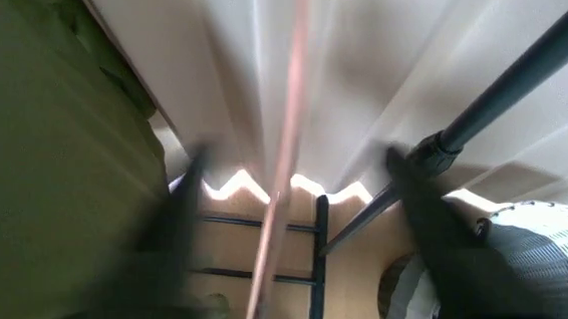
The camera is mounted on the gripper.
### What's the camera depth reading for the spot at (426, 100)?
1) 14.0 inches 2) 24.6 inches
2) 24.6 inches

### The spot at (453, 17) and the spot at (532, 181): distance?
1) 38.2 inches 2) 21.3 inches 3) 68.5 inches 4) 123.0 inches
2) 21.3 inches

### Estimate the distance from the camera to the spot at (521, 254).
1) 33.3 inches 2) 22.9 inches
1) 33.3 inches

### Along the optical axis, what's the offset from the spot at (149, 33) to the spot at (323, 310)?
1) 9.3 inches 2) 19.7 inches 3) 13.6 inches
2) 19.7 inches

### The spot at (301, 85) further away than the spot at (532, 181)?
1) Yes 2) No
2) No

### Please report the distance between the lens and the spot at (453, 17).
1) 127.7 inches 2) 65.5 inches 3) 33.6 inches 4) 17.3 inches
4) 17.3 inches

